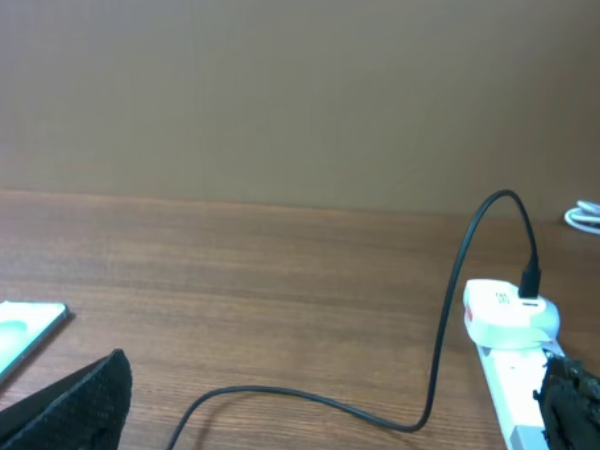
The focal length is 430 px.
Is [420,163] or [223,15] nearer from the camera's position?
[223,15]

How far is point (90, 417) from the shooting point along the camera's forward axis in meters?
0.084

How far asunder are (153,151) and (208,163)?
8.2 centimetres

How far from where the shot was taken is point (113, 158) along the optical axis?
65.9 cm

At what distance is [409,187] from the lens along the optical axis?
62.1 centimetres

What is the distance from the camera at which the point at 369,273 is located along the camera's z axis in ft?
1.585

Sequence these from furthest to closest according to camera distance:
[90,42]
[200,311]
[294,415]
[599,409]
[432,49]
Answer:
[90,42], [432,49], [200,311], [294,415], [599,409]

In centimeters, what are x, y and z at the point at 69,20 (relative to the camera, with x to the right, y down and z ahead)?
(-29.9, -26.7, 57.8)

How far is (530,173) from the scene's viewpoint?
589 mm

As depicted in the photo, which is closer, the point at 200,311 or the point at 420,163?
the point at 200,311

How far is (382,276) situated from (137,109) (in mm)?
416

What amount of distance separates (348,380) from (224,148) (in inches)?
15.86

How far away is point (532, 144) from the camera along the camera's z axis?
1.872 ft

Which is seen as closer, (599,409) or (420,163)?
(599,409)

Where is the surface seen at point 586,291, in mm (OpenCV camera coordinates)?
(318, 74, 445)

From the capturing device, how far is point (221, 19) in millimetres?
552

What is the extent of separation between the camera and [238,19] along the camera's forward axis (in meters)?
0.549

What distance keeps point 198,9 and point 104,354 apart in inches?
16.69

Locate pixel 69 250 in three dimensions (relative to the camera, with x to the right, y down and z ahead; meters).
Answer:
(-0.272, 0.030, 0.529)

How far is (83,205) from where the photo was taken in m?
0.650

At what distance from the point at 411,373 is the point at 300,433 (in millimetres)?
105

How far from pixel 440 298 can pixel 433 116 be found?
0.266 metres

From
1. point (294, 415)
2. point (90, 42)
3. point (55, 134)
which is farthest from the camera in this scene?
point (55, 134)
